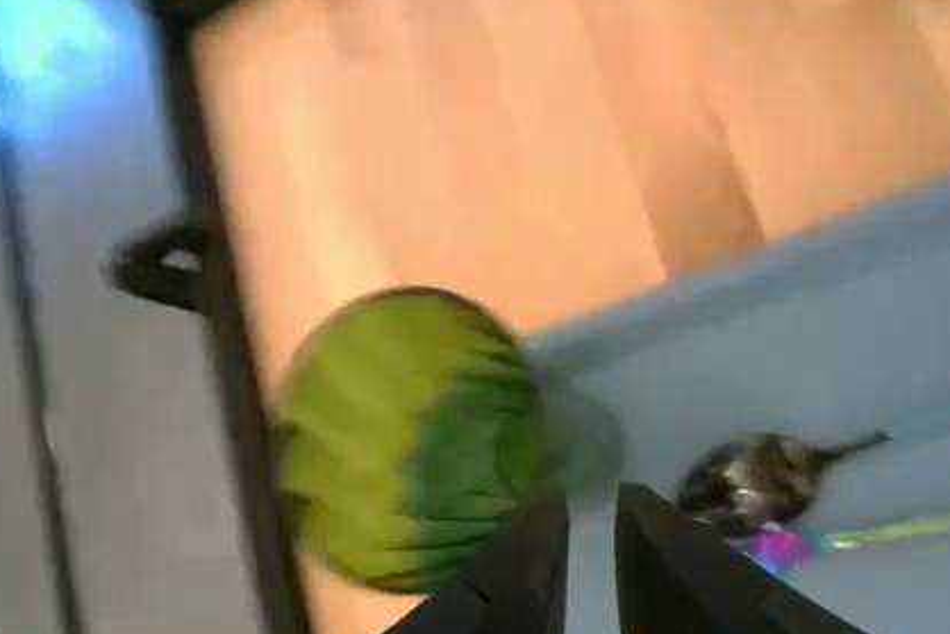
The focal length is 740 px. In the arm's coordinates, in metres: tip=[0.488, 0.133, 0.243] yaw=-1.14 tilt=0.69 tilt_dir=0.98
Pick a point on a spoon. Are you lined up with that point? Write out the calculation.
Spoon: pixel (751, 485)
Going straight down, the gripper lands at: (767, 540)
Offset right in the image ~ -0.004 m
Offset up in the image ~ 0.026 m
Image right, in the arm's axes = (cos(yaw), sin(yaw)) = (cos(-1.14), sin(-1.14)) = (0.418, -0.909)
Image up, in the arm's axes = (-sin(yaw), cos(yaw)) = (0.909, 0.418)
Move = offset right * image right + offset up * image up = -0.004 * (0.418, -0.909) + 0.026 * (0.909, 0.418) = (0.022, 0.015) m
New position = tip + move = (0.488, 0.133) + (0.022, 0.015) = (0.510, 0.148) m
Distance to move = sqrt(0.022**2 + 0.015**2) = 0.027 m
Lined up (within 0.02 m)? 0.027 >= 0.02, so no
